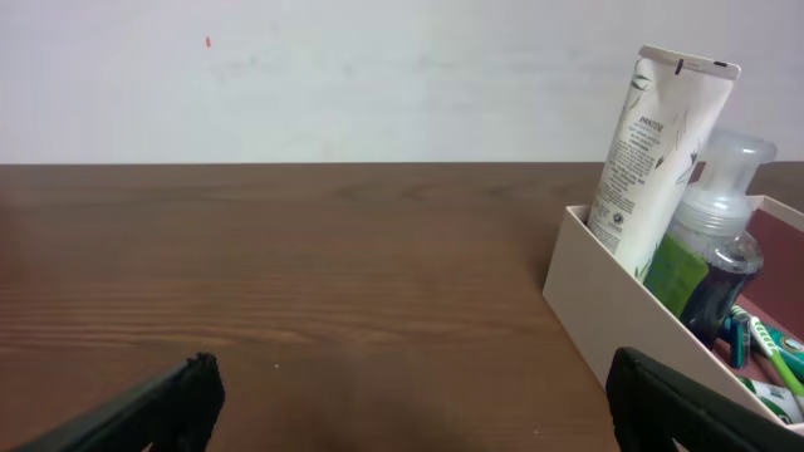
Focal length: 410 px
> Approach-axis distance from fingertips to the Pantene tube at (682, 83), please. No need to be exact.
Approx. 178 millimetres
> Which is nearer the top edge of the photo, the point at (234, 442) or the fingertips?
The fingertips
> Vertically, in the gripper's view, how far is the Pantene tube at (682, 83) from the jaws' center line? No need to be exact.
Up: 44 millimetres
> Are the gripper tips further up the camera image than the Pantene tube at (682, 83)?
No
